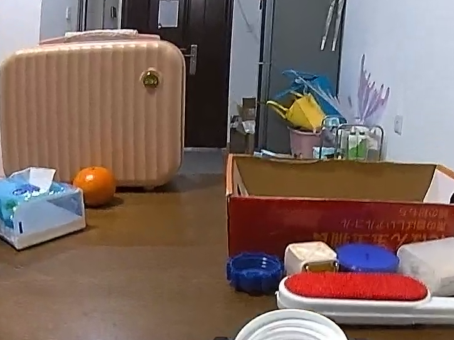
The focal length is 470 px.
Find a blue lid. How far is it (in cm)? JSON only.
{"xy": [359, 258], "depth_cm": 45.6}
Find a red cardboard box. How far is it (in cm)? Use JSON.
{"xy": [387, 204], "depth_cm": 49.5}
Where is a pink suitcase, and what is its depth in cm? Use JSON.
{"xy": [94, 97], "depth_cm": 64.9}
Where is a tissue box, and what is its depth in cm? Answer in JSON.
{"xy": [29, 215], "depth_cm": 48.0}
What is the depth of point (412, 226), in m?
0.508
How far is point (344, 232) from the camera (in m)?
0.502
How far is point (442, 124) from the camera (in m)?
1.728
